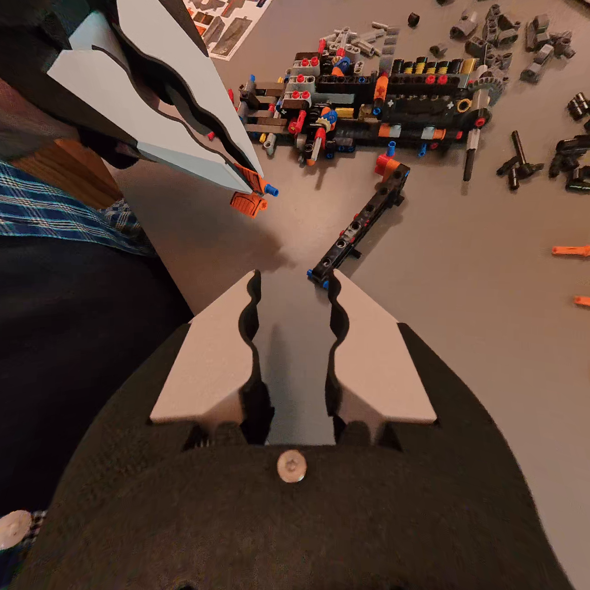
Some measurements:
> Please identify which of the surface at <86, 319> and the surface at <248, 11> is nearest the camera.
the surface at <86, 319>
> distance camera the surface at <33, 96>
approx. 0.112 m
> Say which is nearer to the lens: the surface at <19, 193> or the surface at <332, 277>.
the surface at <332, 277>
> Range to the surface at <421, 231>?
approx. 0.184 m
> How far is the surface at <421, 231> away from the surface at <332, 277>?
approx. 0.105 m
> How much is the distance from the surface at <33, 96> to the surface at <19, 193>?
approx. 0.085 m
> How far is the surface at <248, 11> to the surface at <86, 319>?
approx. 0.374 m
